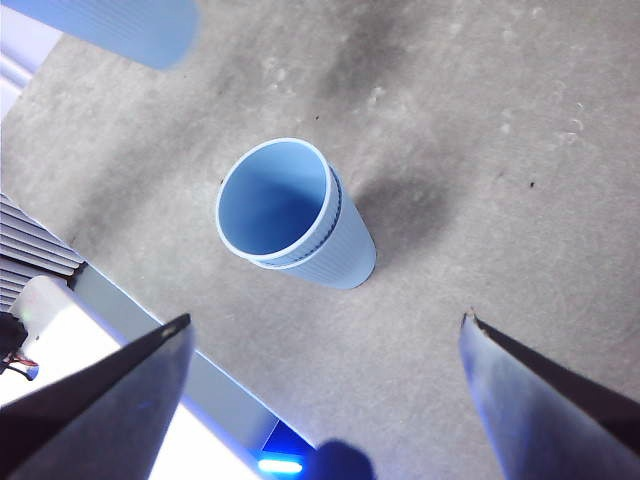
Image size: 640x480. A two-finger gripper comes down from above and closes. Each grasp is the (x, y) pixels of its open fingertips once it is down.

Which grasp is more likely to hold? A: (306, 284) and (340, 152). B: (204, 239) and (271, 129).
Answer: A

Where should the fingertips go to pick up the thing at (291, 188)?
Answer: [[245, 267], [335, 158]]

